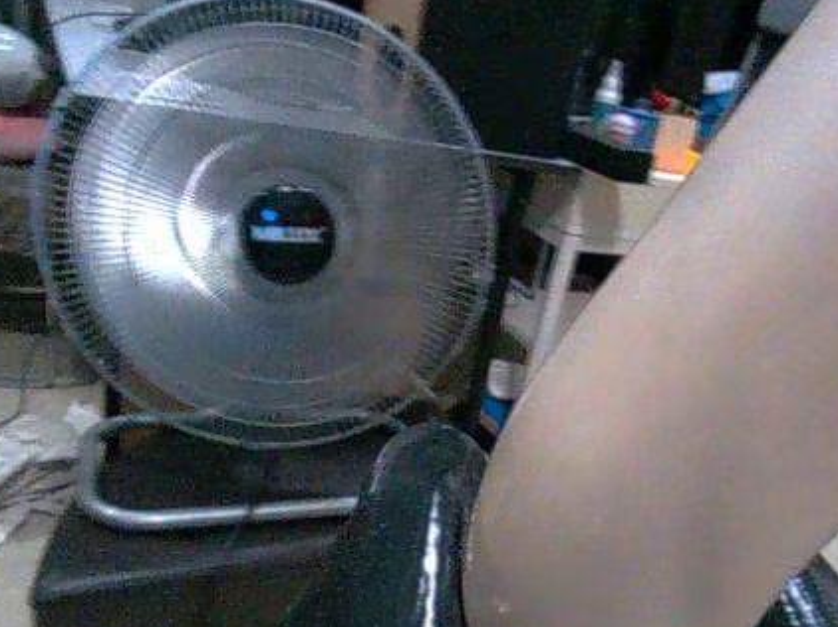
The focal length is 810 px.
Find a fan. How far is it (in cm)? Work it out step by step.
Location: (263, 209)
Edge pixels: (49, 287), (491, 209)
Size in the image = √((491 - 49)² + (287 - 209)²) = 449 px
True size ≈ 44.3 cm
Depth = focal length · true size / size in the image = 810 · 44.3 / 449 = 79.9 cm
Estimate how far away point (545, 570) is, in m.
0.059
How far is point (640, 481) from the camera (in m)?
0.056
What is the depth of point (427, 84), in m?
0.826
